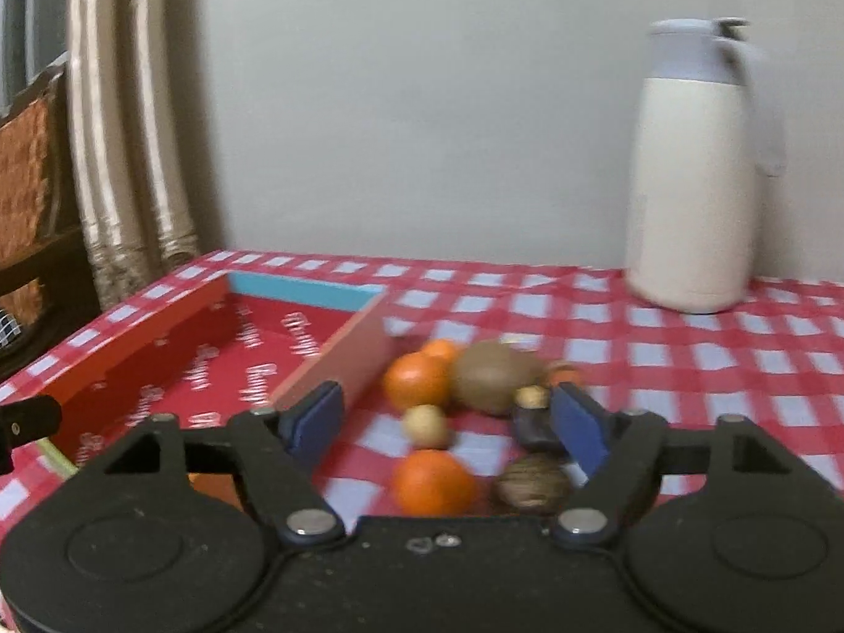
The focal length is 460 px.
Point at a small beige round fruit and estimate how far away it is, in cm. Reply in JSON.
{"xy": [424, 423], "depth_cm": 25.3}
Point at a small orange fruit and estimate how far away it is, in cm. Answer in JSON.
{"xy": [431, 485], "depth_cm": 19.9}
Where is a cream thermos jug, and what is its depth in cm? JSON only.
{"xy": [709, 131], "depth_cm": 31.9}
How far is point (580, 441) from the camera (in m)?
0.11
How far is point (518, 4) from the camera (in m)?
0.44
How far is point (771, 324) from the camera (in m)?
0.35
